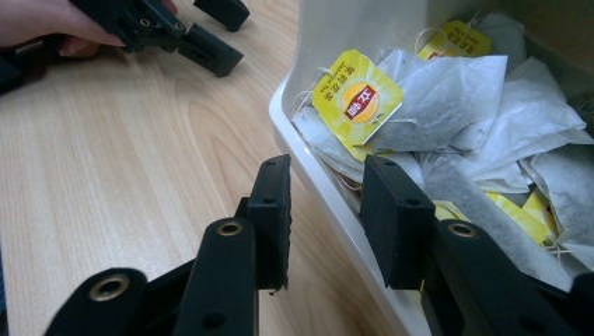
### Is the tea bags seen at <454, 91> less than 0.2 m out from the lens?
Yes

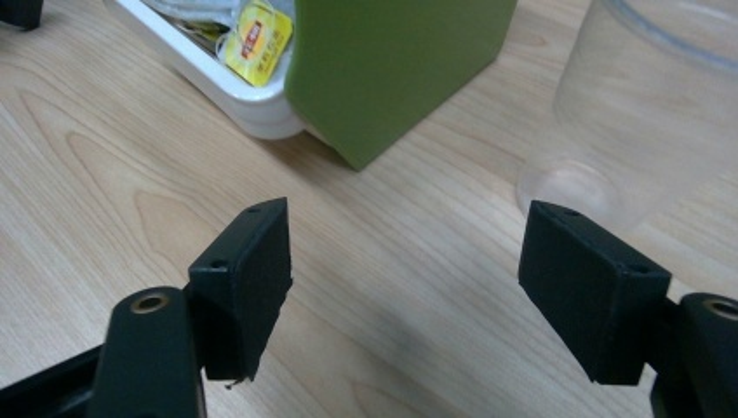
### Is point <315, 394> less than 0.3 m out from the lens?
Yes

